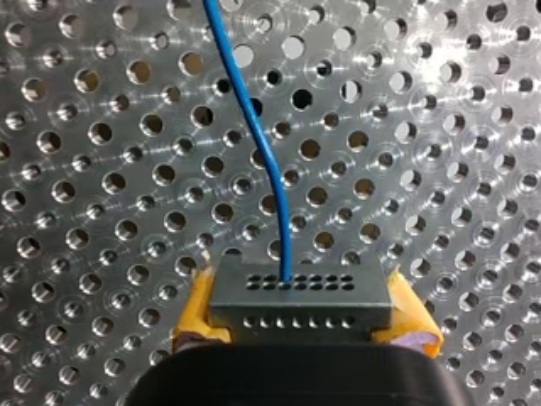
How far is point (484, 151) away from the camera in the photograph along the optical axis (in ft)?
0.689

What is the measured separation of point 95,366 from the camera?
0.227m

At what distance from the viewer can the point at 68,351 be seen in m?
0.224

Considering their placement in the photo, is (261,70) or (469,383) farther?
(469,383)

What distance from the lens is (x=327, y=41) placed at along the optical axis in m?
0.198

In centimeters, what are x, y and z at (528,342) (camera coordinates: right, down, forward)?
(12.0, 6.5, 23.2)

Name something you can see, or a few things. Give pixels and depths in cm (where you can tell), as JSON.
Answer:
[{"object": "grey connector", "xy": [300, 296]}, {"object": "perforated table", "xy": [60, 170], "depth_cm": 20.7}, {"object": "blue cable", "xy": [259, 134]}]

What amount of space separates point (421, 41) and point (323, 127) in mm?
50

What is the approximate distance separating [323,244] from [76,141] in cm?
10.9

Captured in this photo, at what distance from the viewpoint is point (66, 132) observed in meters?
0.203

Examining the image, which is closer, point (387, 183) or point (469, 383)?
point (387, 183)

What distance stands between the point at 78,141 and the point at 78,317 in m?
0.075

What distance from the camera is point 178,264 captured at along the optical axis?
8.61 inches

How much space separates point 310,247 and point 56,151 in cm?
10.9

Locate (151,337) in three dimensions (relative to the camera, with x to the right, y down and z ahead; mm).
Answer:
(-52, 59, 224)

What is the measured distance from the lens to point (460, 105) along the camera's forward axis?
8.10 inches

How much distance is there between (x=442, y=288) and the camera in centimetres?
22.5
